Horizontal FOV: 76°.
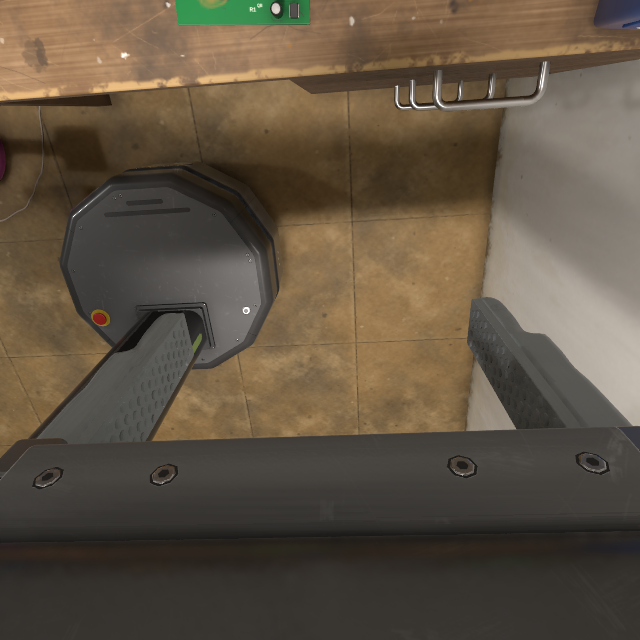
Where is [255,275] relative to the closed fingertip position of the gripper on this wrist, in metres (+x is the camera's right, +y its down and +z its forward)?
(-0.156, -0.109, 0.814)

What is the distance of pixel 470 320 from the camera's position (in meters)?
0.158

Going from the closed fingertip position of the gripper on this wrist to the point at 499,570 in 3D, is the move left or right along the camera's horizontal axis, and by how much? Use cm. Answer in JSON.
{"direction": "right", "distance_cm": 2.0}

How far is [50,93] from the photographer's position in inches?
14.53

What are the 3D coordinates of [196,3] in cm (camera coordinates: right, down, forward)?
(-10.0, -25.7, 33.4)

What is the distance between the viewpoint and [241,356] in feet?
4.568

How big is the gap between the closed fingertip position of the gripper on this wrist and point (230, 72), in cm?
30.2

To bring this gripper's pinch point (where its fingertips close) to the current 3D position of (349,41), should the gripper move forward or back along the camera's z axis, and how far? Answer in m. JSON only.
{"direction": "forward", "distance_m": 0.180}

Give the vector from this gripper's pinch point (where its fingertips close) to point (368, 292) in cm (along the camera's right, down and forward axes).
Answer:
(14.7, -8.8, 110.7)

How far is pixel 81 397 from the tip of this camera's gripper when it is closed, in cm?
8.7

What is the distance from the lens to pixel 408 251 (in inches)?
47.51

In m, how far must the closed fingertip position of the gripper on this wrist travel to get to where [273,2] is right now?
0.301

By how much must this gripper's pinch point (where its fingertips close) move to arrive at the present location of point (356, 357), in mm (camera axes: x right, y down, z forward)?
(120, 123, 1216)

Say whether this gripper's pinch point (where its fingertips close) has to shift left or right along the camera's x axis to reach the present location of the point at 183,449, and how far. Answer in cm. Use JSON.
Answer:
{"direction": "left", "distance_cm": 2.8}

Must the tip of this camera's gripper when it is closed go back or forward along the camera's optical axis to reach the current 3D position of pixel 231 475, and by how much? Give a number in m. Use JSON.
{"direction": "back", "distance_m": 0.094}

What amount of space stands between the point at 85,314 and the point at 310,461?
113.6cm

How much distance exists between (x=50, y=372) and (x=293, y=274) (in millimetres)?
948

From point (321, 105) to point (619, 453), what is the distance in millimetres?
1126

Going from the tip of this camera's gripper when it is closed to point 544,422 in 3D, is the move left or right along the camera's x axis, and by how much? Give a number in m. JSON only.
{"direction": "right", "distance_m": 0.053}

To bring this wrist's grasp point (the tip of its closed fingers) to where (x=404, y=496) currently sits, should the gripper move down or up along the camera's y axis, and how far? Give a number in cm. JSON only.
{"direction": "down", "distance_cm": 2.4}
